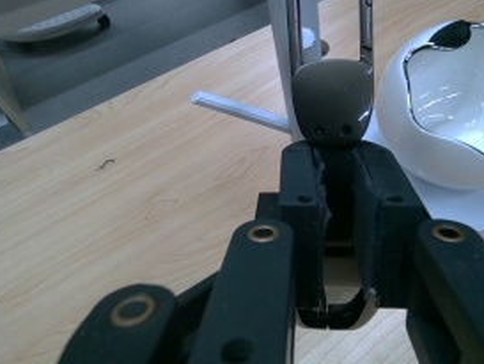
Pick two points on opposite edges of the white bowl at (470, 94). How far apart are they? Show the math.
Actual size ≈ 12.2 cm
Edge pixels: (468, 23), (468, 189)
Size in pixels = 189 − 23 = 166 px
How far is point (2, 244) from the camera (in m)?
0.335
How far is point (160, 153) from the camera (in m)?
0.390
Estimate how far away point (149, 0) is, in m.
1.844
